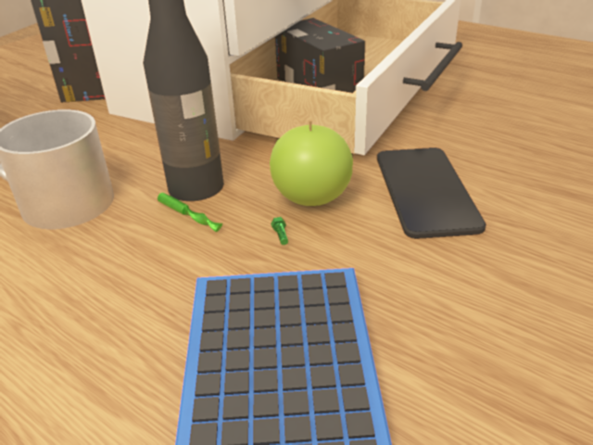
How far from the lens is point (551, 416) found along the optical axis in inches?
14.34

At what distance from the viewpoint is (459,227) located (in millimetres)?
518

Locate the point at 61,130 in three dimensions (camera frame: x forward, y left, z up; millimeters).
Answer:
(587, 243, 95)

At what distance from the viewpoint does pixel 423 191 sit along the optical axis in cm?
56.9

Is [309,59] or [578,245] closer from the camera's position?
[578,245]

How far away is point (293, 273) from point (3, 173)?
0.34 meters

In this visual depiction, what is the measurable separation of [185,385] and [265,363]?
2.14 inches

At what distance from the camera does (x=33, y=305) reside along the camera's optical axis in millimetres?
465

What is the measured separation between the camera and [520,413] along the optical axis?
36.7 cm

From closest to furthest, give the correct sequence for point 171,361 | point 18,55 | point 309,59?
point 171,361, point 309,59, point 18,55

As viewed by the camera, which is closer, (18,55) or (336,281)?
(336,281)

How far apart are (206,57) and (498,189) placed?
31.8 cm

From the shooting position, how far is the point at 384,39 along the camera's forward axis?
37.03 inches

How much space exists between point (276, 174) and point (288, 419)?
9.95 inches

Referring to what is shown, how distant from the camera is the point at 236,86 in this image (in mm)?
662

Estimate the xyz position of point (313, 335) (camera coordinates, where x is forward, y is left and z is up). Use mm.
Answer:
(405, -12, -80)

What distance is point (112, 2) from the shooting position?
0.66 m

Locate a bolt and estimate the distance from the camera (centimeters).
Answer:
(280, 229), 52.3 centimeters
